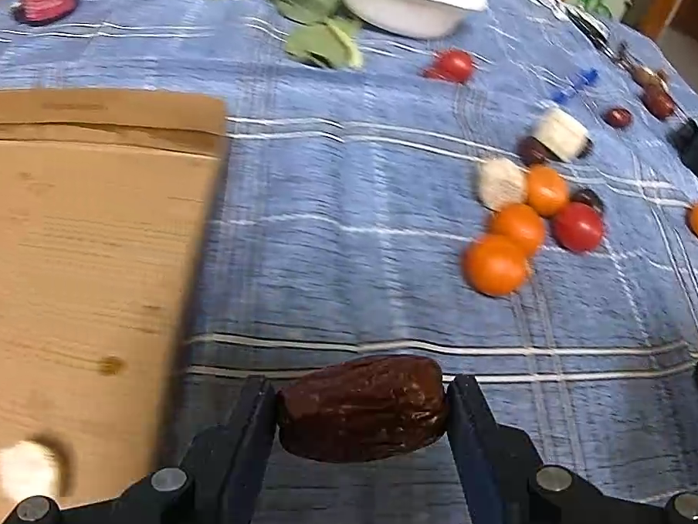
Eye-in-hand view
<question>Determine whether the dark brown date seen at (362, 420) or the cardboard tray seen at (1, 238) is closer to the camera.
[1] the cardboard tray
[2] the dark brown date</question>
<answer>2</answer>
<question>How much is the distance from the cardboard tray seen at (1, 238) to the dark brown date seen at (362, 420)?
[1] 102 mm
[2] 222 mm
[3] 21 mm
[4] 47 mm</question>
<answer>2</answer>
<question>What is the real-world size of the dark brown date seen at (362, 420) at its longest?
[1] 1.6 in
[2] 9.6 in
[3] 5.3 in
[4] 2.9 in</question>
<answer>1</answer>
